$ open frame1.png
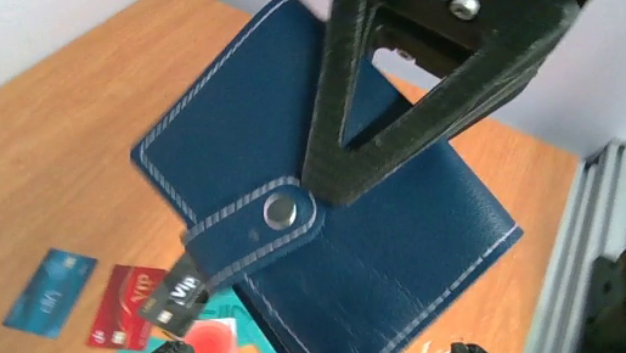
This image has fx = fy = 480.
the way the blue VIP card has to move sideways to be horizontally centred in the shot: right.
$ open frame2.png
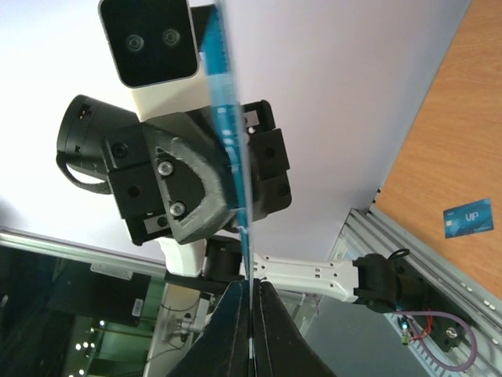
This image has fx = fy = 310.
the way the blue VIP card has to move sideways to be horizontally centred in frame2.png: left.
